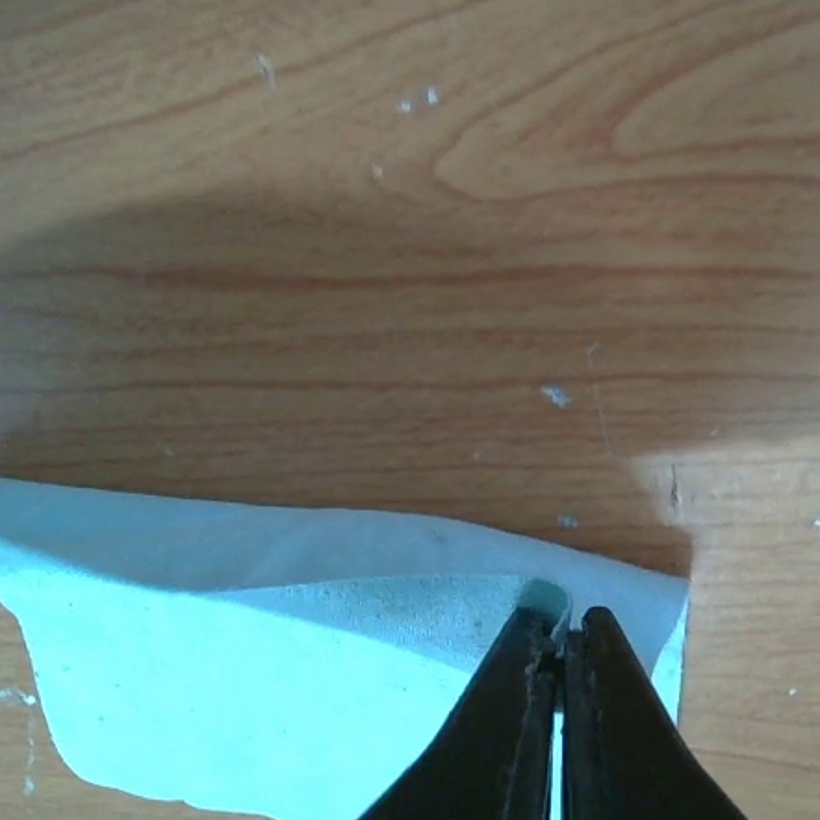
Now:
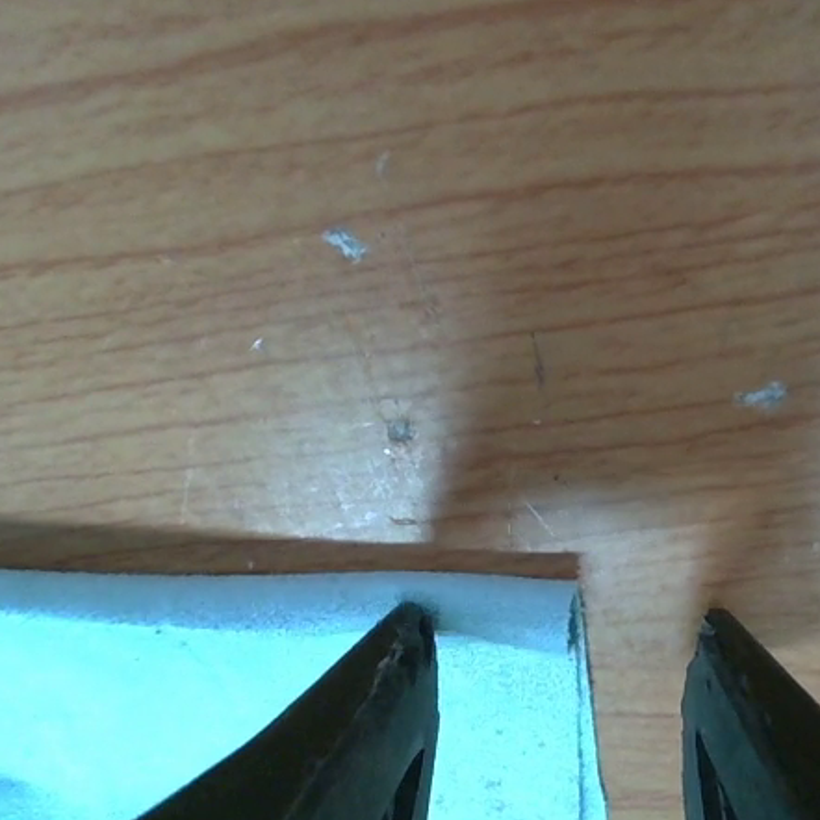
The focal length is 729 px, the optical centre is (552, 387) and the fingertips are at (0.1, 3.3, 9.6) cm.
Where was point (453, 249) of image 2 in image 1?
[629, 407]
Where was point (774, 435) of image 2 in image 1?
out of view
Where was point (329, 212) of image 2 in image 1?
[549, 374]
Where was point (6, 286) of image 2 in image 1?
[307, 395]
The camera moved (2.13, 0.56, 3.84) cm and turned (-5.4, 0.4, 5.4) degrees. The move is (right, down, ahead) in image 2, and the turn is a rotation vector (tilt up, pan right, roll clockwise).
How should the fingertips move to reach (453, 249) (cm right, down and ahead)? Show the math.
Same point in image 1: (629, 407)
Lens distortion: small
Corrected for the turn = (629, 407) rotated by (5.4, -0.4, -5.4) degrees = (622, 331)
Disparity in x = 622 − 453 = 169 px
Pixels from centre = 622 − 552 = 70 px
Depth = (focal length × move right − pixels from centre × move ahead) / disparity = (729 × 2.13 − 70 × 3.84) / 169 = (1552.77 − 268.8) / 169 = 1283.97 / 169 = 7.6 cm
Right of the camera = (x − centre x) × depth / focal length = (453 − 552) × 7.6 / 729 = -1.0 cm
Down from the camera = (y − centre y) × depth / focal length = (249 − 387) × 7.6 / 729 = -1.4 cm
Offset = (right, down, depth) − fingertips = (-1.0, -1.4, 7.6) − (0.1, 3.3, 9.6) = (-1.1, -4.7, -2.0) cm
Between the fingers? no
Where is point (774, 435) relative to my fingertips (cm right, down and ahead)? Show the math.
Same point in image 1: out of view, so can't triangulate
Depth by eye ≈ 8.1 cm
Right of the camera = (x − centre x) × depth / focal length = (774 − 552) × 8.1 / 729 = 2.5 cm
Down from the camera = (y − centre y) × depth / focal length = (435 − 387) × 8.1 / 729 = 0.5 cm
Offset = (right, down, depth) − fingertips = (2.5, 0.5, 8.1) − (0.1, 3.3, 9.6) = (2.4, -2.8, -1.5) cm
Between the fingers? no
